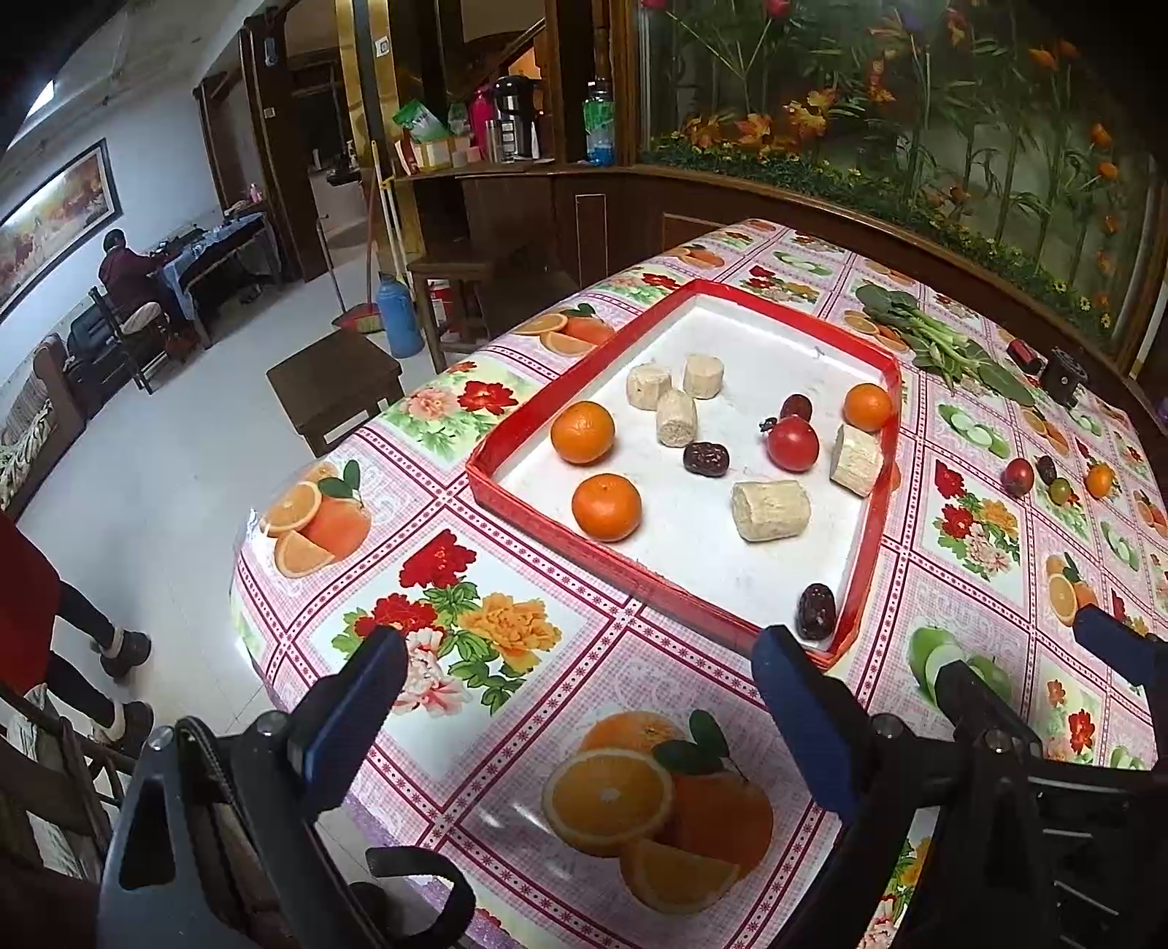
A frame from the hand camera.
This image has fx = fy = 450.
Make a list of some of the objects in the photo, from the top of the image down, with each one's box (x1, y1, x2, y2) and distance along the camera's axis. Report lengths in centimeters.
- red and white tray: [466, 280, 901, 668], 21.5 cm
- orange tangerine: [512, 312, 568, 336], 35.8 cm
- orange tangerine: [539, 331, 595, 357], 33.8 cm
- beige cylindrical piece: [683, 354, 724, 399], 28.2 cm
- beige cylindrical piece: [626, 363, 672, 411], 27.6 cm
- beige cylindrical piece: [656, 388, 698, 447], 24.9 cm
- red tomato: [766, 415, 820, 473], 23.5 cm
- dark red date: [683, 442, 730, 477], 24.0 cm
- beige cylindrical piece: [731, 480, 811, 542], 20.1 cm
- orange tangerine: [261, 481, 322, 537], 23.9 cm
- orange tangerine: [301, 496, 372, 560], 23.1 cm
- orange tangerine: [274, 531, 334, 579], 21.8 cm
- orange tangerine: [580, 710, 687, 754], 16.3 cm
- orange tangerine: [542, 748, 673, 856], 14.1 cm
- orange tangerine: [657, 772, 774, 877], 13.5 cm

